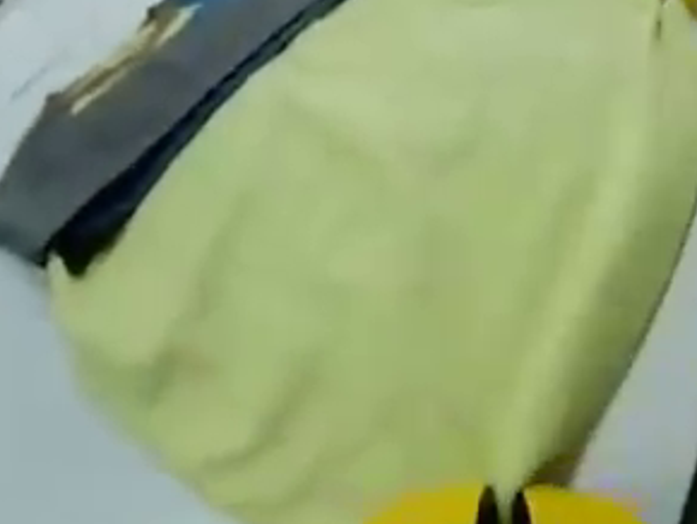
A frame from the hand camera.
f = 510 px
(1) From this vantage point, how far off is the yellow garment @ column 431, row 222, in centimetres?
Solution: 17.1 centimetres
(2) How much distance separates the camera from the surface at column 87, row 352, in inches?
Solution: 7.0 inches
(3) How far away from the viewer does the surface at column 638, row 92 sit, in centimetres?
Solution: 18.7 centimetres
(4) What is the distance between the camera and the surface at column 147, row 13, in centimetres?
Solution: 38.8 centimetres
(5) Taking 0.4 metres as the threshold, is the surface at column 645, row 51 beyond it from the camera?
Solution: no
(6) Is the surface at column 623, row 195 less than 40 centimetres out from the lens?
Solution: yes
